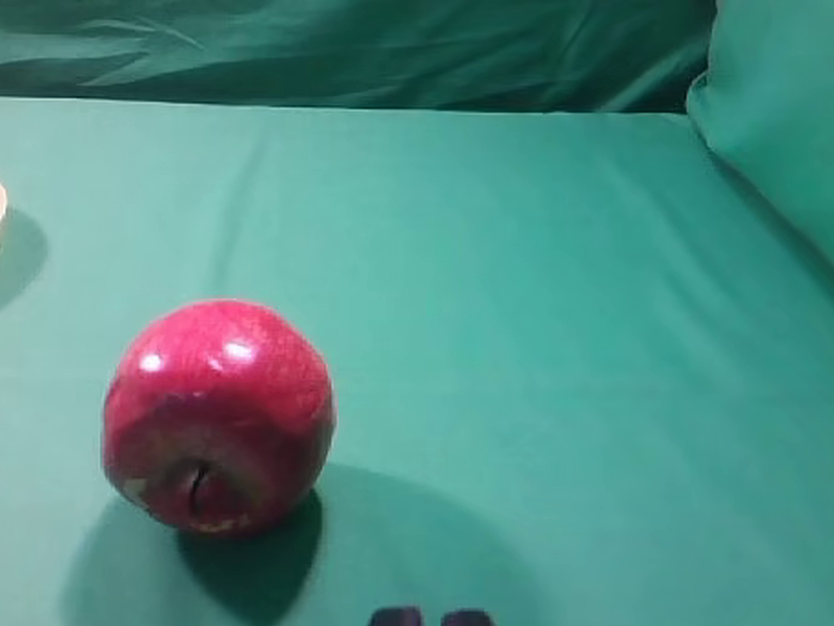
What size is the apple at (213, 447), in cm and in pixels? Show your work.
Actual span ≈ 7.8 cm
Endpoints: (199, 531), (238, 301)
Apparent span = √((238 - 199)² + (531 - 301)²) = 233 px
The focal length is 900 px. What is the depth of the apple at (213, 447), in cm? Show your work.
Distance = focal length × actual span / apparent span = 900 × 7.8 / 233 = 30.1 cm
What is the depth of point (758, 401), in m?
0.39
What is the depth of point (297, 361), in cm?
29.3
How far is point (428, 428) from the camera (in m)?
0.37
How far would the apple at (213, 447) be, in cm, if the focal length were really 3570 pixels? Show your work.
Distance = focal length × actual span / apparent span = 3570 × 7.8 / 233 = 119.5 cm
